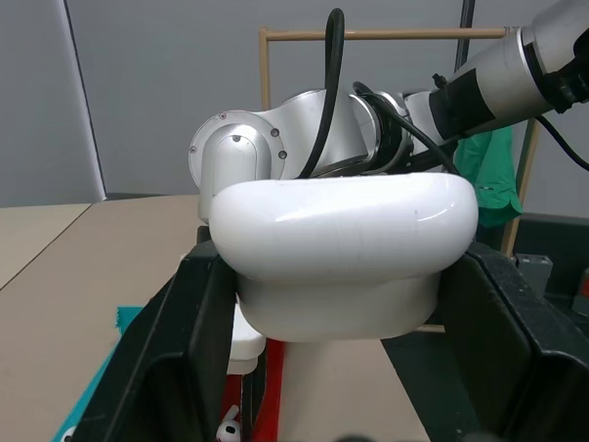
camera depth of the surface at (252, 222) = 7.2 centimetres
direct distance the surface at (208, 432)–the surface at (379, 326) = 4.4 centimetres
the surface at (165, 317) camera range = 6.6 centimetres
lens-to-surface at (379, 326) distance = 9.0 centimetres
the surface at (220, 202) distance to camera = 7.8 centimetres
